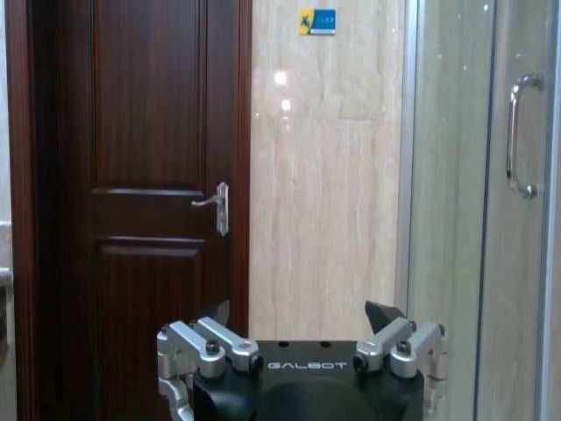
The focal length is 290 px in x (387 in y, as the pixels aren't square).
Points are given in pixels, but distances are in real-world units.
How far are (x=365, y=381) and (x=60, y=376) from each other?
142.1cm

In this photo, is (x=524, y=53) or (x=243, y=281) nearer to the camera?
(x=524, y=53)

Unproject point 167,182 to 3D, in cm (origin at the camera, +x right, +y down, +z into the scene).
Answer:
(-45.0, -8.7, 109.9)

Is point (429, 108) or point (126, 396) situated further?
point (126, 396)

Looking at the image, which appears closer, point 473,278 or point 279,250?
point 473,278

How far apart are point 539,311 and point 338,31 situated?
2.631 ft

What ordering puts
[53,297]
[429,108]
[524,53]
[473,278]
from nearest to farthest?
[524,53] < [473,278] < [429,108] < [53,297]

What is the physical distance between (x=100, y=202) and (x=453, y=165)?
121.3 centimetres

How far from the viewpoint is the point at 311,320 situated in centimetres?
100.0

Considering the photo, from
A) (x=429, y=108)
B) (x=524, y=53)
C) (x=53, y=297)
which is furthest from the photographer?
(x=53, y=297)

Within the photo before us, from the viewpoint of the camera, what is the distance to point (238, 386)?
12.2 cm

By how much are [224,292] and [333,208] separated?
489 mm

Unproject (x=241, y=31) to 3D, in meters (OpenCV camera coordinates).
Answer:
(-0.143, -0.456, 0.952)

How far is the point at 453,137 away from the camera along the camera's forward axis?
0.716 m

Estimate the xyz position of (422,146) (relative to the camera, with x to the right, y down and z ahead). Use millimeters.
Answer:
(441, -158, 907)

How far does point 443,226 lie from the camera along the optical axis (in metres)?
0.750

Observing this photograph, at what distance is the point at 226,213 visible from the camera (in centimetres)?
108.9

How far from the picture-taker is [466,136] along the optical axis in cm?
66.0

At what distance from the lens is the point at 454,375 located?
667 mm

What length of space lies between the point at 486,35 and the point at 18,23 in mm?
1397

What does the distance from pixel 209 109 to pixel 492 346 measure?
3.297ft

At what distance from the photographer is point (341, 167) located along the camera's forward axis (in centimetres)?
98.3

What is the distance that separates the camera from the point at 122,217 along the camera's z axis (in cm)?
110.6
